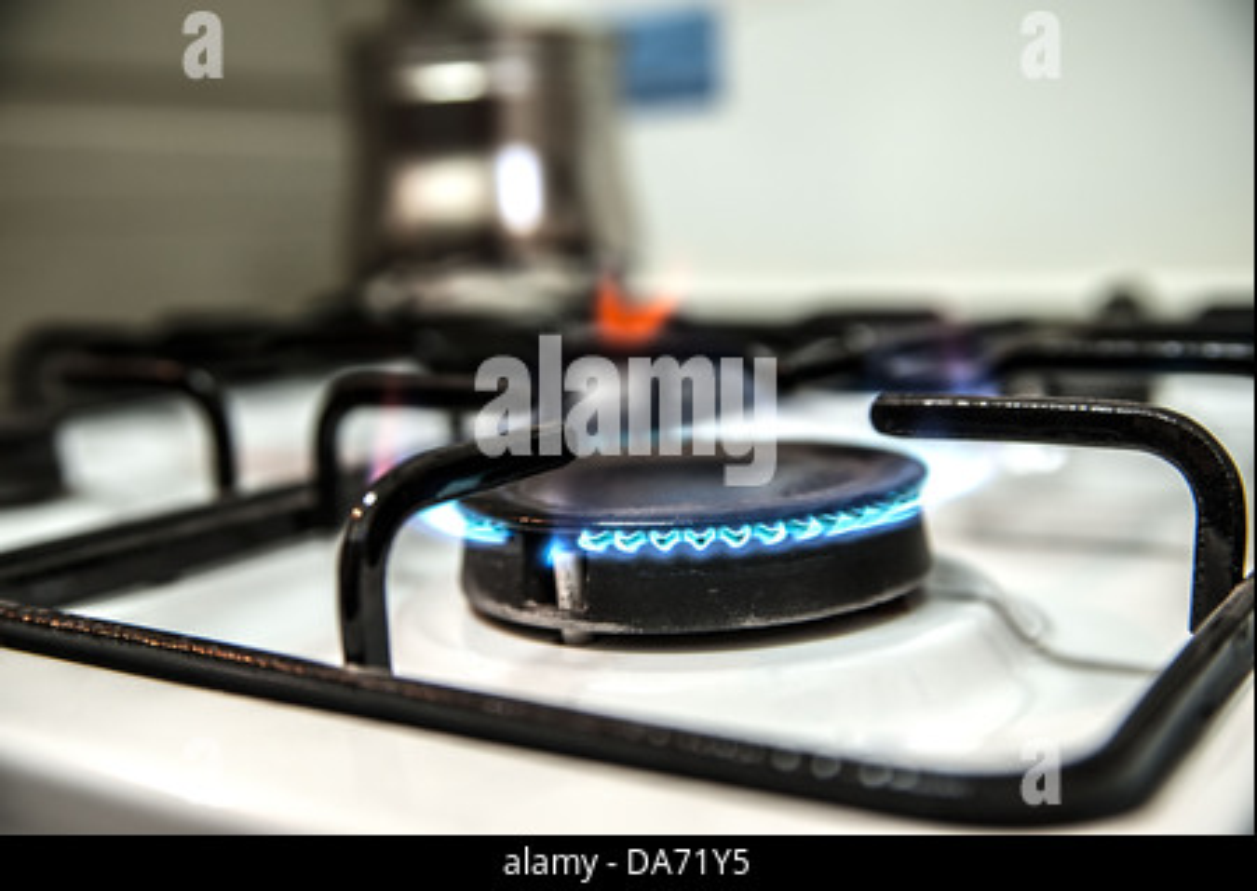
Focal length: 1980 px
The orange flame located at <629, 314> or the burner cap located at <696, 540>: which one is nearer the camera? Reply in plain English.
=> Of the orange flame located at <629, 314> and the burner cap located at <696, 540>, the shallower in depth is the burner cap.
Guess the length of the burner cap located at <696, 540>. Reply in plain English.
=> The real-world length of the burner cap located at <696, 540> comes to approximately 7.5 cm.
how long is the thing, the blue flame located at <716, 532>
Reply in plain English.
=> End to end, the blue flame located at <716, 532> spans about 7.7 cm.
